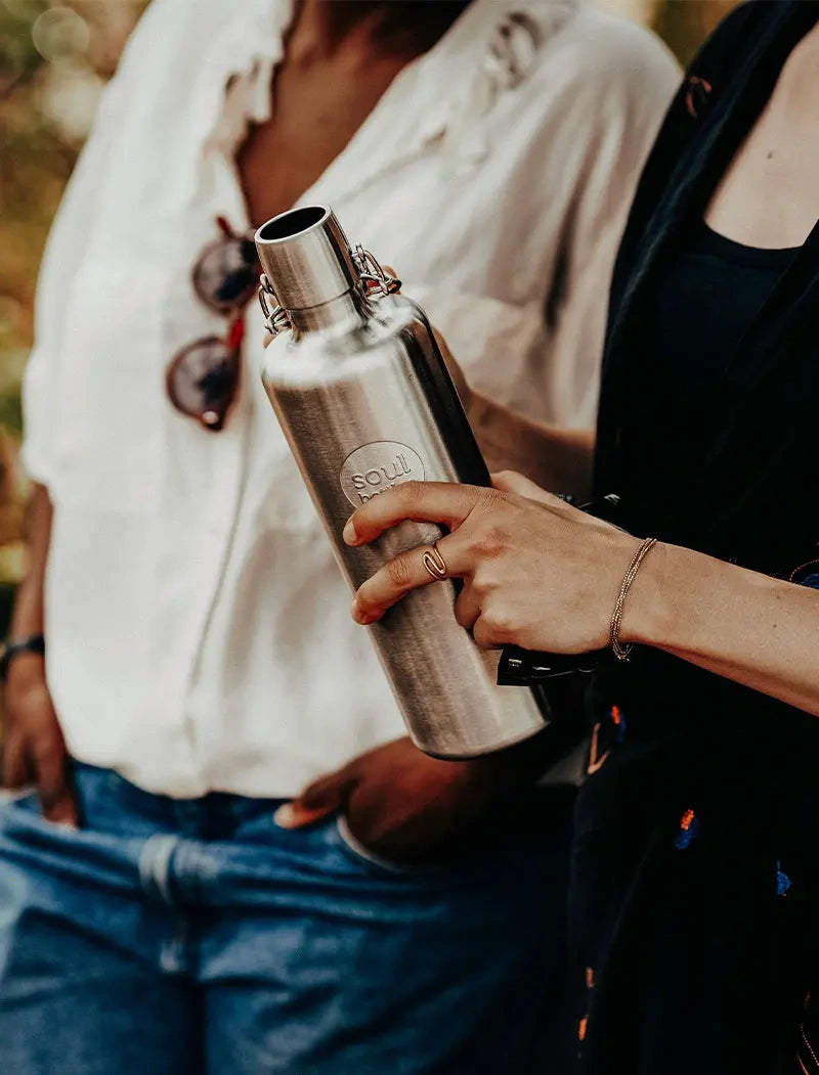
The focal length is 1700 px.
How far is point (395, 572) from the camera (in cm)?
77.5
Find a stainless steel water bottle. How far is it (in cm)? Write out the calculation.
Pixel: (380, 443)
Endpoints: (298, 211), (475, 753)
Size in pixels = √((475 − 298)² + (753 − 211)²) = 570 px
Physical size ≈ 26.6 cm
Distance from the camera = focal length × physical size / size in pixels = 1700 × 26.6 / 570 = 79.3 cm
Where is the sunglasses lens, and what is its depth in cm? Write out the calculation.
Pixel: (205, 381)
Endpoints: (202, 421), (209, 337)
Size in pixels = √((209 − 202)² + (421 − 337)²) = 84 px
Physical size ≈ 5.3 cm
Distance from the camera = focal length × physical size / size in pixels = 1700 × 5.3 / 84 = 107.3 cm
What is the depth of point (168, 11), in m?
1.152
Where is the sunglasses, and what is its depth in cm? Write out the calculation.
Pixel: (213, 353)
Endpoints: (198, 419), (234, 232)
Size in pixels = √((234 − 198)² + (419 − 232)²) = 190 px
Physical size ≈ 11.8 cm
Distance from the camera = focal length × physical size / size in pixels = 1700 × 11.8 / 190 = 105.6 cm
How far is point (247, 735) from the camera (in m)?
1.070
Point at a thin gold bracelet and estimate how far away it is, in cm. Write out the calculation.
Pixel: (622, 597)
Endpoints: (614, 656), (647, 538)
Size in pixels = √((647 − 614)² + (656 − 538)²) = 123 px
Physical size ≈ 5.4 cm
Distance from the camera = focal length × physical size / size in pixels = 1700 × 5.4 / 123 = 74.6 cm
